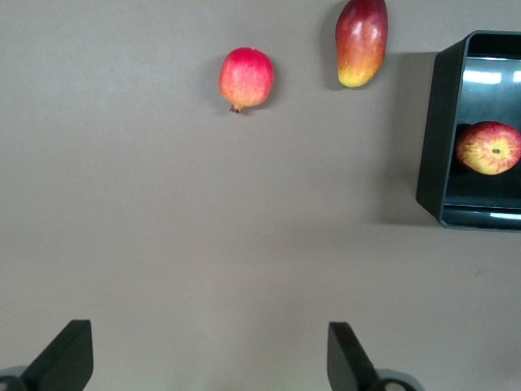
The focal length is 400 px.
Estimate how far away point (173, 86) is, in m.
0.591
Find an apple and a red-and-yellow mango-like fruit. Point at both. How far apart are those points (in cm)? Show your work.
Apple: pixel (490, 146), depth ≈ 52.7 cm
Red-and-yellow mango-like fruit: pixel (361, 29), depth ≈ 51.0 cm
Gap across the image ≈ 23.1 cm
Depth gap = 52.7 − 51.0 = 1.7 cm
Distance = √(gap across the image² + depth gap²) = √(23.1² + 1.7²) = 23.2 cm
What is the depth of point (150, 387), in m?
0.702
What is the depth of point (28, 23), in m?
0.584
